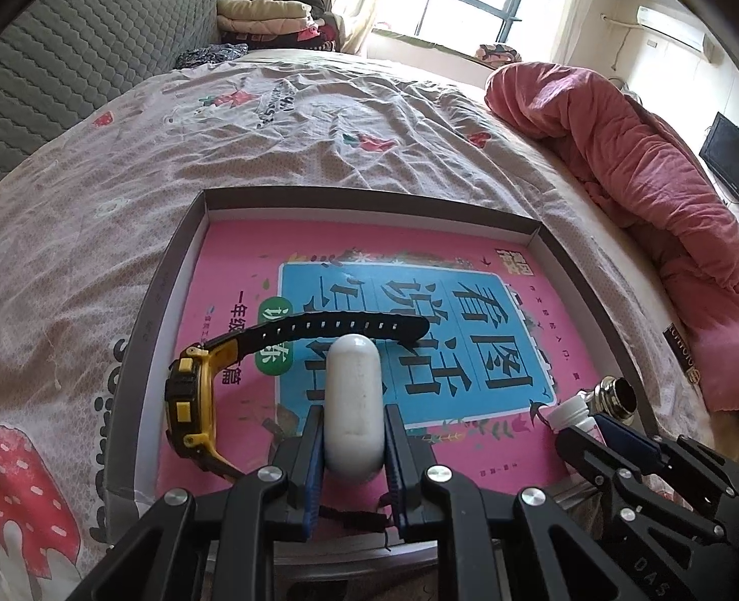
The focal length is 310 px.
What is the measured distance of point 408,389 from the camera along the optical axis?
154 millimetres

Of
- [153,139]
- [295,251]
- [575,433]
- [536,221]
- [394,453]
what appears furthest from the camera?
[153,139]

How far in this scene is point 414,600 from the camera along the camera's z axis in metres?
0.090

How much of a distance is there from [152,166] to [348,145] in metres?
0.228

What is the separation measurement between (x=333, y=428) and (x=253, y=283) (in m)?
0.118

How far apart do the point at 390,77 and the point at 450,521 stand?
976 mm

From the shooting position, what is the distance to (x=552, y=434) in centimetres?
15.1

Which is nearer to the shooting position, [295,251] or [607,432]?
[607,432]

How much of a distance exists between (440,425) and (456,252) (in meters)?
0.148

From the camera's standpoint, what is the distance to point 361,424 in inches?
3.78

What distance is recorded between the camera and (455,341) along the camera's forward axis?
0.599 feet

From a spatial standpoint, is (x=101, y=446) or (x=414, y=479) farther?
(x=101, y=446)

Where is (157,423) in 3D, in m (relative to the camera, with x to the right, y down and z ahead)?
(-0.098, 0.055, 0.111)

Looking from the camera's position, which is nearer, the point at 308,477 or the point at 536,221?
the point at 308,477

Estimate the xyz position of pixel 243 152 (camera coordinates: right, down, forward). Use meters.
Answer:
(-0.134, -0.166, 0.293)

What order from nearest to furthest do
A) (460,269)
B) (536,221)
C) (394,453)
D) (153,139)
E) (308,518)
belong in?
(308,518) < (394,453) < (460,269) < (536,221) < (153,139)

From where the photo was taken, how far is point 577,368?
0.191 metres

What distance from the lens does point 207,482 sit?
103 mm

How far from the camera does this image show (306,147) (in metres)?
0.316

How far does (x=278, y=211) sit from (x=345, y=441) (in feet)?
0.597

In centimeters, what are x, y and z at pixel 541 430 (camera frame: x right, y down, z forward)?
(10.3, 7.3, 15.1)

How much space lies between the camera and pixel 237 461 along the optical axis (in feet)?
0.370

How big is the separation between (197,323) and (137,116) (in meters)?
0.468
